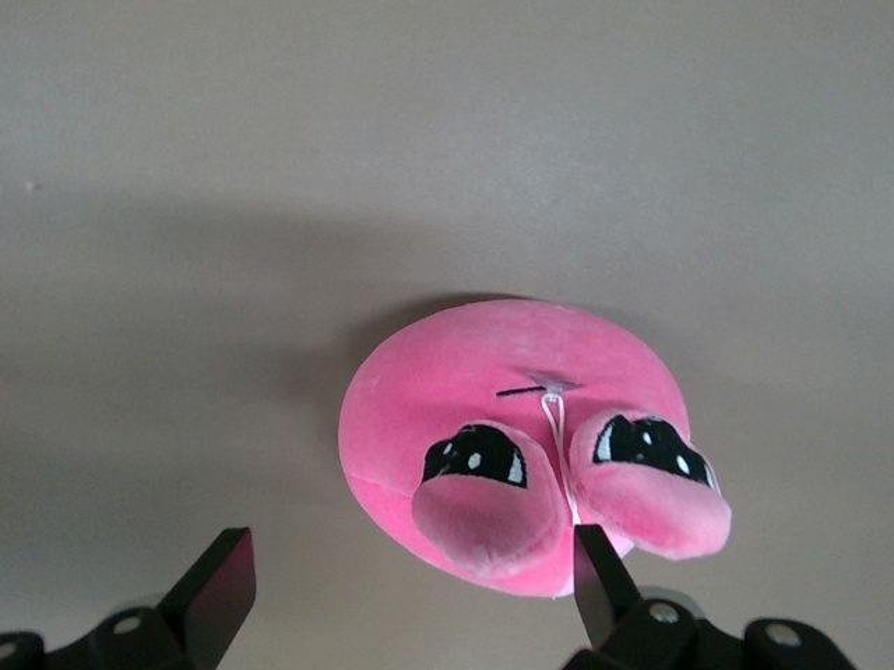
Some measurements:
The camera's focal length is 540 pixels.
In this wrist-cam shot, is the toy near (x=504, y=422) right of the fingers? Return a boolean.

True

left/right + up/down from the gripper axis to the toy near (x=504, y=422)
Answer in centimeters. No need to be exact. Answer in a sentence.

It's 3 centimeters to the right and 2 centimeters up in the gripper's frame.

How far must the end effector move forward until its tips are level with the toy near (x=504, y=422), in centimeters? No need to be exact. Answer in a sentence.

The forward offset of the toy near (x=504, y=422) from the gripper's fingertips along the tool axis is 5 centimeters.

